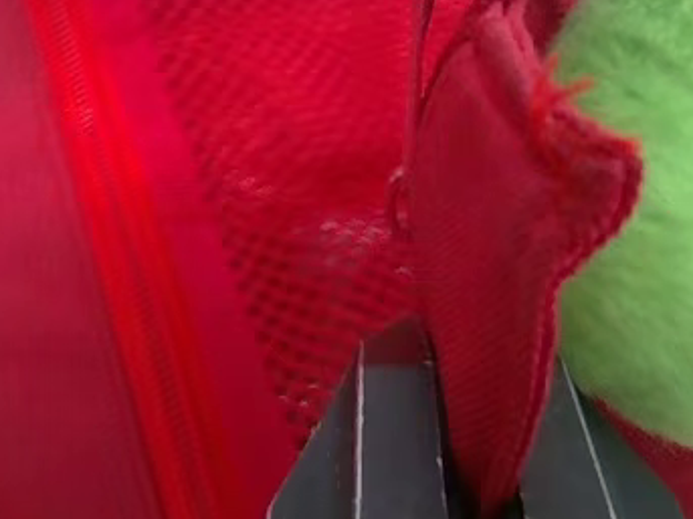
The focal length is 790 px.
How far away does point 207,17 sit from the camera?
0.494ft

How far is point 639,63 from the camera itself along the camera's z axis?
83 millimetres

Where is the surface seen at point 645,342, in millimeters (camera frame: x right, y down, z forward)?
(29, 8, 77)

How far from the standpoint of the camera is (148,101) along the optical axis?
142 mm

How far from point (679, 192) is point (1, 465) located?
0.346 feet

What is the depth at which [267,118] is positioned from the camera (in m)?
0.14

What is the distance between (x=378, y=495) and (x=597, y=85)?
4.9 centimetres

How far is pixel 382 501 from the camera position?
5.9 centimetres

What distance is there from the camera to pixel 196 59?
0.480ft

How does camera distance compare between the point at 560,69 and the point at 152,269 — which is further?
the point at 152,269

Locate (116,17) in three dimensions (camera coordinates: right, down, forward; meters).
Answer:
(-0.043, -0.045, 0.149)

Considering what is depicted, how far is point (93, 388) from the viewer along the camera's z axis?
0.407 feet

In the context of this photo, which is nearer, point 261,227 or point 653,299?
point 653,299

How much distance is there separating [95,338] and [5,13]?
0.07m

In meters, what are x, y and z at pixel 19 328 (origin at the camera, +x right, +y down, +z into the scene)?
(-0.054, 0.011, 0.129)

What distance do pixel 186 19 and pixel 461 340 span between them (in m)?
0.10

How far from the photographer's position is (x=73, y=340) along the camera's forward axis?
0.416 ft

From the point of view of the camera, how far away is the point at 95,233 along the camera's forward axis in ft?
0.43

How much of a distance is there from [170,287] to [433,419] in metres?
0.07

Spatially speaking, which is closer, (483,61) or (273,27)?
(483,61)
